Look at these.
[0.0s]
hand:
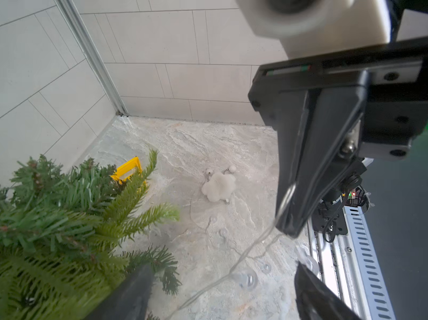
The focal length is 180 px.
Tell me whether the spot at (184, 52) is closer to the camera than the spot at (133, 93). yes
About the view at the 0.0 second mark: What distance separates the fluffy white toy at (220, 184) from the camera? 48.9 cm
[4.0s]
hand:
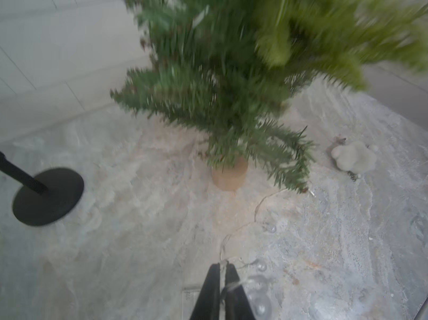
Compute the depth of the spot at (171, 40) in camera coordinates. 14.6 cm
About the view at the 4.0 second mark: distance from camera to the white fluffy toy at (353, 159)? 39.3 cm
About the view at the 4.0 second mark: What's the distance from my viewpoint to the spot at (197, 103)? 16.5 cm
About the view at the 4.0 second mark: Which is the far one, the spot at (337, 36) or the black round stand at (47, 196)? the black round stand at (47, 196)
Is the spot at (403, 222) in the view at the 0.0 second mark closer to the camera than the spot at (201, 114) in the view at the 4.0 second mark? no
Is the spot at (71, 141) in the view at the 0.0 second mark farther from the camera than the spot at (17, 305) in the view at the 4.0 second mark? yes
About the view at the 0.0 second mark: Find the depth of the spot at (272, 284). 34.5 cm
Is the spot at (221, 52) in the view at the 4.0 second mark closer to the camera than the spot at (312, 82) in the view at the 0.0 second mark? no
